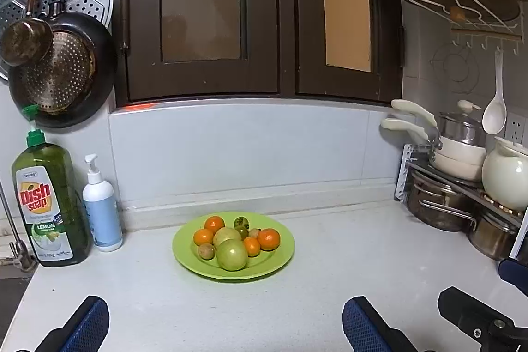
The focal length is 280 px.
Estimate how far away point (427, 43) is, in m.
0.515
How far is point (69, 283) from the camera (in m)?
0.431
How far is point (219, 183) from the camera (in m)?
0.608
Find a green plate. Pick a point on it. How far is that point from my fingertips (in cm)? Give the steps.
Where the fingertips would meet: pixel (225, 291), depth ≈ 13.1 cm
Green plate: pixel (261, 265), depth ≈ 45.6 cm
Forward = object depth - fingertip depth = 45.6 - 13.1 = 32.5 cm
Right of the fingertips ≈ 5.8 cm
Down from the fingertips ≈ 4.4 cm
Distance = √(forward² + right² + down²) = √(32.5² + 5.8² + 4.4²) = 33.3 cm
